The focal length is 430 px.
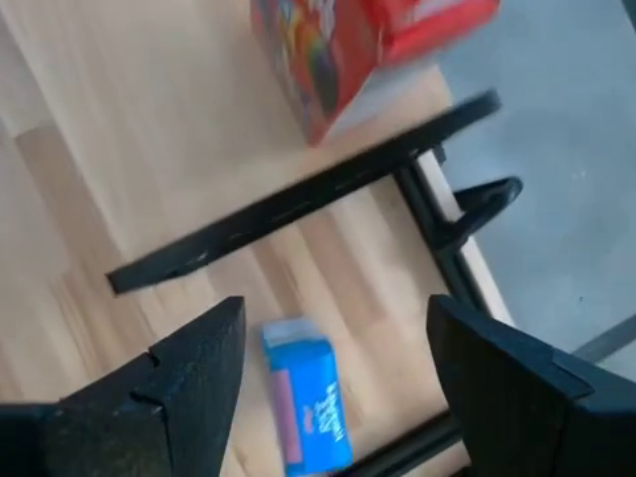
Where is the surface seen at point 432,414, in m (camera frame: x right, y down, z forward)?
(0.103, 0.159, 0.391)

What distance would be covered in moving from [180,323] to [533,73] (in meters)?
1.431

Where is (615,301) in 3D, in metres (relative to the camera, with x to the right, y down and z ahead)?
(0.953, 0.202, 1.406)

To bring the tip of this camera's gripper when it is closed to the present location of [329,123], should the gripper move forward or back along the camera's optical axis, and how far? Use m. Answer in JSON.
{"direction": "forward", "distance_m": 0.071}

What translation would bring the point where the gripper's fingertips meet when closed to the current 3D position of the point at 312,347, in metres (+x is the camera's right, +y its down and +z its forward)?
(-0.010, 0.046, 0.147)

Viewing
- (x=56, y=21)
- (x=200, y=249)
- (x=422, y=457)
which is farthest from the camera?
(x=422, y=457)

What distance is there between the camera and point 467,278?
38.4 centimetres

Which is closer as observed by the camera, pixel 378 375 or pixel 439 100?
pixel 439 100

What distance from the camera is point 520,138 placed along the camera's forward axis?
136.9 centimetres

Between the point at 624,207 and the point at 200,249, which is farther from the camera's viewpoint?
the point at 624,207

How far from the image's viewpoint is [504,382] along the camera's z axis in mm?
73

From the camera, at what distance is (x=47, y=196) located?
0.342m

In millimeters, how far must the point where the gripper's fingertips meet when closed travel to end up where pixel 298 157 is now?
135

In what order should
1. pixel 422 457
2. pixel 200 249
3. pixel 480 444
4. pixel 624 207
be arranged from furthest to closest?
1. pixel 624 207
2. pixel 422 457
3. pixel 200 249
4. pixel 480 444

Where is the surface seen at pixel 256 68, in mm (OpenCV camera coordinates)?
(-33, -90, 225)

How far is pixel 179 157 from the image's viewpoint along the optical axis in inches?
8.58

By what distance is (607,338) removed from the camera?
1.397 m

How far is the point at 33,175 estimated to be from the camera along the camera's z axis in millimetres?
341

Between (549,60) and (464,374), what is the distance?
160.5 centimetres

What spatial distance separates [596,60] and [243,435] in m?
1.623

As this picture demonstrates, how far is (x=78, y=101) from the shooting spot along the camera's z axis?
211mm

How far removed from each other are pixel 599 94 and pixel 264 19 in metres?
1.591

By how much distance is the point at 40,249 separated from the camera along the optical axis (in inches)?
13.38

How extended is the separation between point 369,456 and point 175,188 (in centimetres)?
29.7

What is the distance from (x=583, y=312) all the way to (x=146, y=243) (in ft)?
4.960

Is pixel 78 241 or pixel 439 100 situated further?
pixel 78 241

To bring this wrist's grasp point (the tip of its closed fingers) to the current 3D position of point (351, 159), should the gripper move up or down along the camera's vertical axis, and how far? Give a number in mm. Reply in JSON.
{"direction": "up", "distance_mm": 55}
